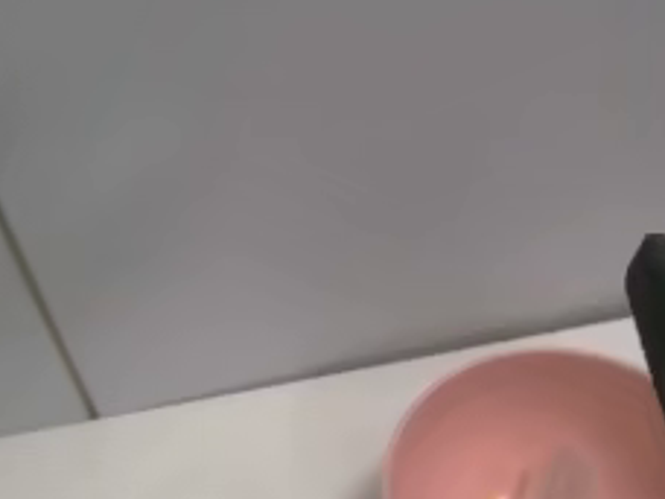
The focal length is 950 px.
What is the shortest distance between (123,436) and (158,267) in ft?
0.379

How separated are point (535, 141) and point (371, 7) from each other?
0.367ft

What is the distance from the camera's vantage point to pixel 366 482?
1.581 ft

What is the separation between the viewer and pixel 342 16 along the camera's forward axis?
0.373 metres

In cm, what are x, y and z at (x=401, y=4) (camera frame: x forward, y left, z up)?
(37.5, -2.5, 9.4)

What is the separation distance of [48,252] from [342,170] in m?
0.139

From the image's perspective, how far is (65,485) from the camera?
486 millimetres

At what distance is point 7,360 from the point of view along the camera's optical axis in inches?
18.47

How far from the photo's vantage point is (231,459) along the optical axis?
49.4cm

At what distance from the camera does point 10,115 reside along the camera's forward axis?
36.9cm

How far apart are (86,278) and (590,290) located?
27.1 centimetres

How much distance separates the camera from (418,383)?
1.707 ft

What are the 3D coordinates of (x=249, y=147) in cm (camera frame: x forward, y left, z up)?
(40.9, 3.7, 4.3)

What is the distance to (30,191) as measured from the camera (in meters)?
0.398

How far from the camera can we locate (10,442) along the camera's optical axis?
506mm

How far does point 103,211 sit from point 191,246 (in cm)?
4.7

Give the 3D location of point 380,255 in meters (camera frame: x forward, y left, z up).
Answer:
(0.475, -0.022, -0.003)

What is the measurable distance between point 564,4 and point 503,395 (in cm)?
17.2
